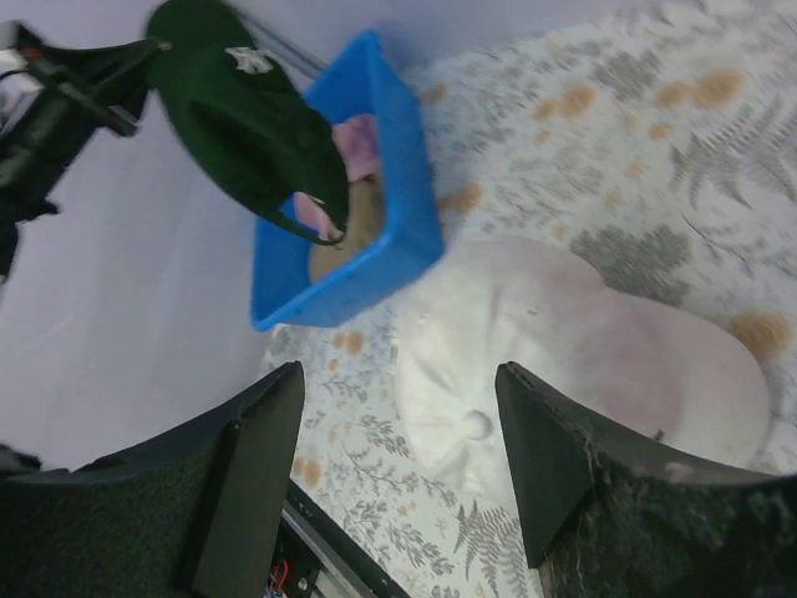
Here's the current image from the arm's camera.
Operator: Compared with the spot now at the image centre, does the green cap @ <237, 111> slip out of the picture earlier or later when the camera turns right? Answer in JSON.
Robot: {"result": "earlier"}
Operator: In a list sorted by decreasing x-coordinate, would an object exactly at the image centre come after or before the green cap @ <237, 111>? Answer in JSON.
Robot: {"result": "before"}
Operator: Is the sign of range_to(the green cap @ <237, 111>) minus range_to(the white hat) positive or negative? Answer in JSON.
Robot: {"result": "positive"}
Operator: To stretch a string straight from the camera to one object, which needs the shorter string, the green cap @ <237, 111> or the white hat? Answer in JSON.
Robot: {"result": "the white hat"}
Operator: For 'the gripper does not have the white hat on its ___ side' to be accurate in the camera view, which word goes in the blank, right or left? Answer in JSON.
Robot: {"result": "left"}
Operator: Which direction, right or left, do you sweep the white hat to get it closer to the gripper, as the camera sees it? Answer in JSON.
Robot: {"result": "left"}
